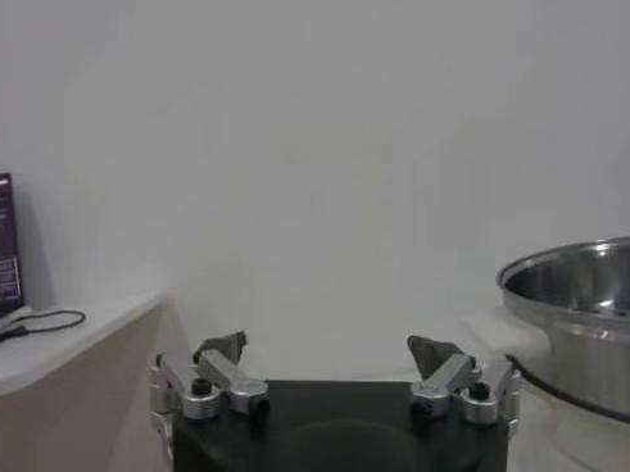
Prompt: Depth of pixel <207, 254> from the viewer?
Options: 29.6 in | 233.2 in | 117.3 in | 59.0 in
Response: 29.6 in

Prompt: Report the depth value at pixel <403, 27>.
Options: 14.5 in | 4.2 in | 26.7 in | 7.8 in
Response: 26.7 in

Prompt: What's the camera's distance to pixel <458, 45>?
Options: 26.4 in | 39.7 in | 59.7 in | 17.5 in
Response: 26.4 in

Prompt: How far does pixel <402, 286> lie from the point of view of this shot?
Options: 28.4 in | 88.7 in | 50.2 in | 16.0 in
Response: 28.4 in

